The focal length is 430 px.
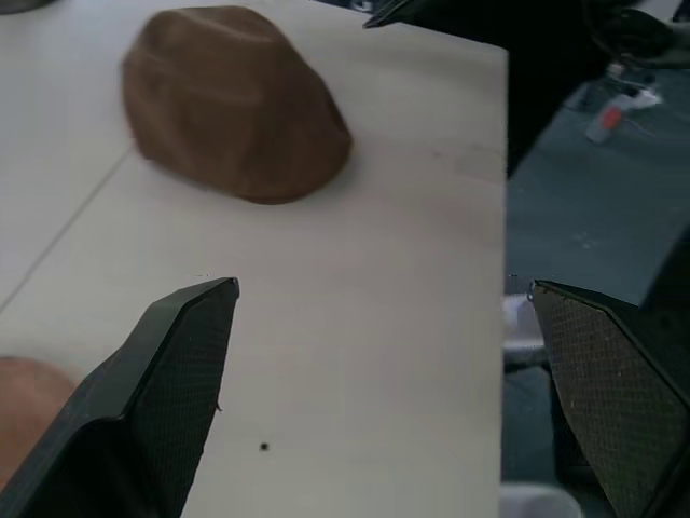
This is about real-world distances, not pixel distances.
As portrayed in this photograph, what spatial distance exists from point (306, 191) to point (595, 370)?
1.148ft

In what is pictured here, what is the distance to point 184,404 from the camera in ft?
0.23

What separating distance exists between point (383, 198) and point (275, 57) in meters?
0.17

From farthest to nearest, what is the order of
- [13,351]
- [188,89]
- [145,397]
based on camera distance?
1. [188,89]
2. [13,351]
3. [145,397]

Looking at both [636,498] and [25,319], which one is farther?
[25,319]

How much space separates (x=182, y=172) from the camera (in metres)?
0.40

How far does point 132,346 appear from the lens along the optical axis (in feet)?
0.23

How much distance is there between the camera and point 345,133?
429mm

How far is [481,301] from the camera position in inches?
14.73

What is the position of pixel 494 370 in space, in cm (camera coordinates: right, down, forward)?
(11.8, 8.7, 33.6)

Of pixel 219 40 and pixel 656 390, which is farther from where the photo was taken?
pixel 219 40

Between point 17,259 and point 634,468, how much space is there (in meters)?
0.40

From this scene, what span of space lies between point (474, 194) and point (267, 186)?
21.5 centimetres

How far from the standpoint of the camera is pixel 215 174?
38.5 cm

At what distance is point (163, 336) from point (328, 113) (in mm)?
384

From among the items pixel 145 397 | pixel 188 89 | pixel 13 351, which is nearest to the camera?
pixel 145 397

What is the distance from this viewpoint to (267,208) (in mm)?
399

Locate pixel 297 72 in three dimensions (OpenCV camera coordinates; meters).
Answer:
(-0.047, -0.182, 0.411)

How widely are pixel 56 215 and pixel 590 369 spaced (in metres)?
0.41

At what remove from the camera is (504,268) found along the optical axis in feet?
1.31

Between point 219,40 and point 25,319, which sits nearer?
point 25,319

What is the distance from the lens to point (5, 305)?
0.31 m

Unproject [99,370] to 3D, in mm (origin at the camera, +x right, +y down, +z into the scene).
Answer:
(-39, 18, 67)
